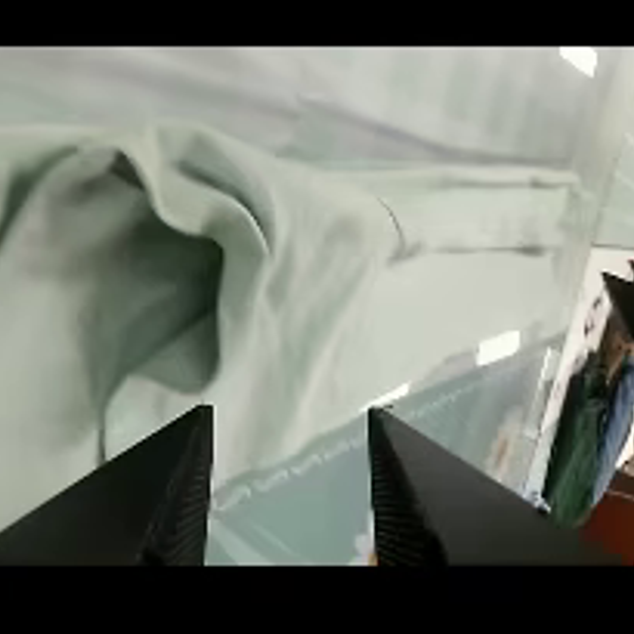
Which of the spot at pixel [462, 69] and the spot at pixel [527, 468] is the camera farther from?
Farther: the spot at pixel [527, 468]
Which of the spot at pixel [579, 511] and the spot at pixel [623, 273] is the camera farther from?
Farther: the spot at pixel [579, 511]
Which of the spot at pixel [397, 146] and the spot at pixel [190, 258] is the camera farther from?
Farther: the spot at pixel [397, 146]
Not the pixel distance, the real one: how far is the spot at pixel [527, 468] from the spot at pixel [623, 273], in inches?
Best guess: 15.0 inches.
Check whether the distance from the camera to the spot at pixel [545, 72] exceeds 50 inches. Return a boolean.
false
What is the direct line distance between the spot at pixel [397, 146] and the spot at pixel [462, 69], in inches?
That's roughly 3.3 inches.
